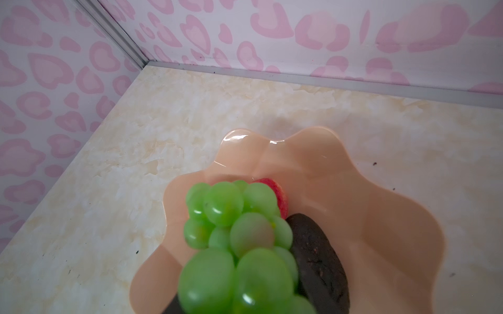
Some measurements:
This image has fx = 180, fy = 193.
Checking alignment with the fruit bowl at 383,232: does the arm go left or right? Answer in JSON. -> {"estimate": "right"}
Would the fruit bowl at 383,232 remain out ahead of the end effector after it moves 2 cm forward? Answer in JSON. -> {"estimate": true}
